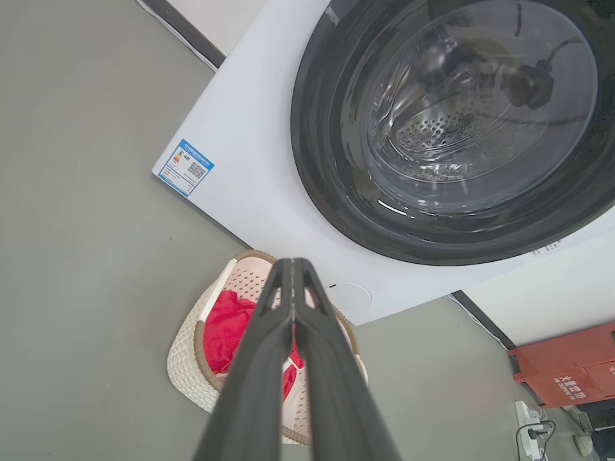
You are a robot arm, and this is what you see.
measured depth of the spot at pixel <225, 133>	49.9 cm.
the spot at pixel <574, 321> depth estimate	127.9 cm.
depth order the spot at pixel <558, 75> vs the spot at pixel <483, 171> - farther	The spot at pixel <483, 171>.
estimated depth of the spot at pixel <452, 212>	53.2 cm.
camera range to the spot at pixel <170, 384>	46.1 cm.
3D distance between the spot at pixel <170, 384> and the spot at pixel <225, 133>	39.6 cm.
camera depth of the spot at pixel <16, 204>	42.9 cm.
